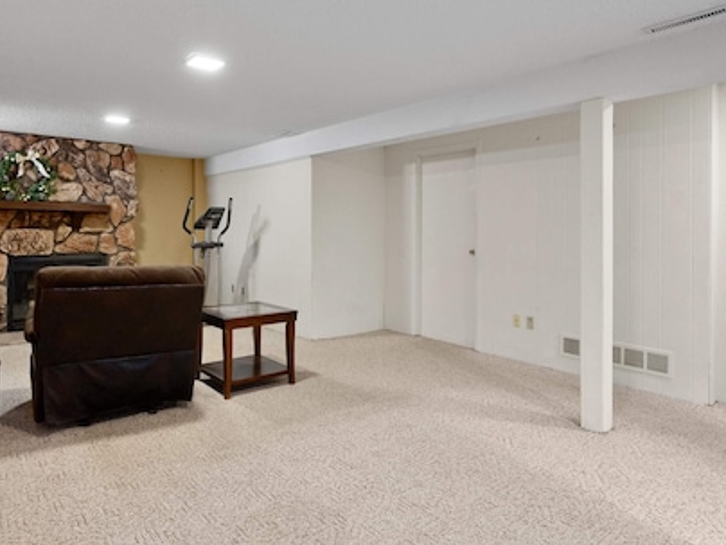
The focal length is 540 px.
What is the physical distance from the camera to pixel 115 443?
2736mm

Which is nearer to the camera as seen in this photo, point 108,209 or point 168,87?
point 168,87

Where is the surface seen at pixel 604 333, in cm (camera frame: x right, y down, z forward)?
(136, 35, 310)

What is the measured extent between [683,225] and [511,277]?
1413 millimetres

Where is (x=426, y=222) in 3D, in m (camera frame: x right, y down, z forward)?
(0.66, -0.53, 5.62)

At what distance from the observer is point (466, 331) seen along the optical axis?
17.3ft

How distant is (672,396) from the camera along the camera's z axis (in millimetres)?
3698

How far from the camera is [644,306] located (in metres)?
3.82

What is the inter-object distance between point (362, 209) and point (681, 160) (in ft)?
10.1

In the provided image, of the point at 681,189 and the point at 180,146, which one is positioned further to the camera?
the point at 180,146

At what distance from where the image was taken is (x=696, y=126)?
3.55m

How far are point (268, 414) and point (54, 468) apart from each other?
3.87 feet

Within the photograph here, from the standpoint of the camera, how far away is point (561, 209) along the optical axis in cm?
431

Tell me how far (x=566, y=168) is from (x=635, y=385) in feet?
5.54

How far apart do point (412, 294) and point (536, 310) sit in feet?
4.99

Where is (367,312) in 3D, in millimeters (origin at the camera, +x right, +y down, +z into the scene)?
(40, 439, 5961)

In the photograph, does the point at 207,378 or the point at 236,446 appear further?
the point at 207,378

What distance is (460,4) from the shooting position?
7.74ft

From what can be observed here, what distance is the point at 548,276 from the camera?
442 centimetres

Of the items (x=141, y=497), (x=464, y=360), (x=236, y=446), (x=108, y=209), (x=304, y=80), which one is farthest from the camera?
(x=108, y=209)

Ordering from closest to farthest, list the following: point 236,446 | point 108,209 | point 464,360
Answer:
1. point 236,446
2. point 464,360
3. point 108,209

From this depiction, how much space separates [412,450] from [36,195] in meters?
4.88

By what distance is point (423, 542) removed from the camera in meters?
1.94
